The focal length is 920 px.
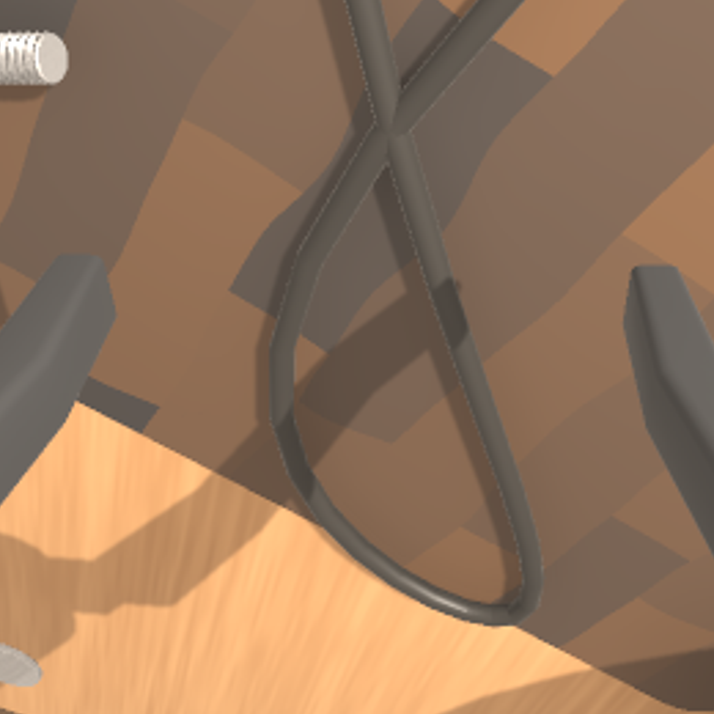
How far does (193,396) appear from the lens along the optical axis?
202 millimetres

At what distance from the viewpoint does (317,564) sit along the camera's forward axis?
23.9 cm

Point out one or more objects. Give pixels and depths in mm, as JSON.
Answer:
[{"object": "coin", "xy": [4, 663], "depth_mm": 324}]

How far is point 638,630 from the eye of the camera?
0.22 metres

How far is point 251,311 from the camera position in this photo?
0.18 metres

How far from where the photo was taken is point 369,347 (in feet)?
0.58

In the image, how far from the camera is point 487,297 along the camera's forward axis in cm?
16.0

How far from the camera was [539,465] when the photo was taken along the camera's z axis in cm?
19.0

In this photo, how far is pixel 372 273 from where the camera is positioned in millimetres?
163
